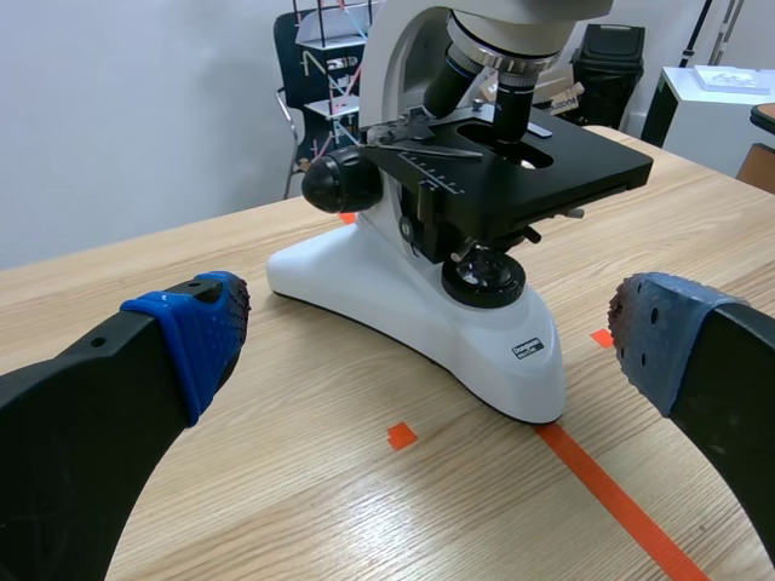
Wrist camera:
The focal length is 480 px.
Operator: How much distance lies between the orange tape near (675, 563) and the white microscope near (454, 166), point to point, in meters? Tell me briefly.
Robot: About 0.274m.
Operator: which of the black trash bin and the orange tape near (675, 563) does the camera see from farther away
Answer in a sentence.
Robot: I'd go with the black trash bin.
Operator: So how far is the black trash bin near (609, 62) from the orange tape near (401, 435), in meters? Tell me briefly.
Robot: Around 2.560m.
